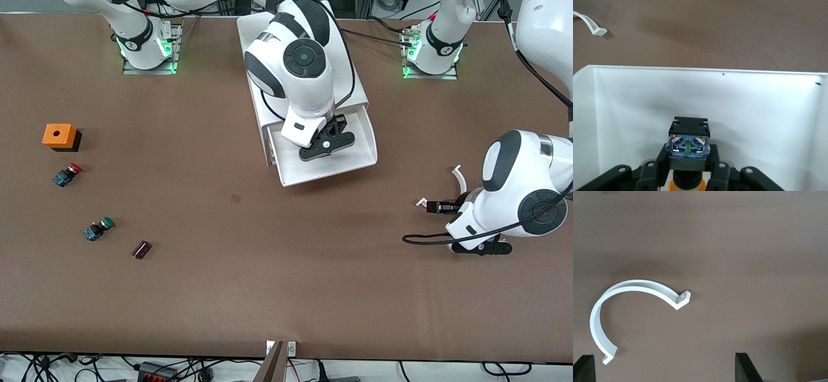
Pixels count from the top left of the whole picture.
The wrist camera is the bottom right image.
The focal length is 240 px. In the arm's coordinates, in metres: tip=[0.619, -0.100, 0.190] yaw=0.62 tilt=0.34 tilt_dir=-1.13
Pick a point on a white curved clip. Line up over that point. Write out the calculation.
White curved clip: pixel (609, 294)
Going straight down, the gripper lands at: (681, 255)
Offset right in the image ≈ -0.109 m
Offset up in the image ≈ -0.054 m
Image right, in the arm's axes = (cos(yaw), sin(yaw)) = (cos(0.62), sin(0.62)) = (0.814, 0.581)
Image up, in the arm's axes = (-sin(yaw), cos(yaw)) = (-0.581, 0.814)
Move = offset right × image right + offset up × image up = -0.109 × (0.814, 0.581) + (-0.054) × (-0.581, 0.814) = (-0.057, -0.107) m
Goal = tip + move = (0.619, -0.100) + (-0.057, -0.107) = (0.562, -0.207) m
Distance to move = √((-0.057)² + (-0.107)²) = 0.121 m
Lined up before moving (within 0.02 m)? 0.121 ≥ 0.02, so no
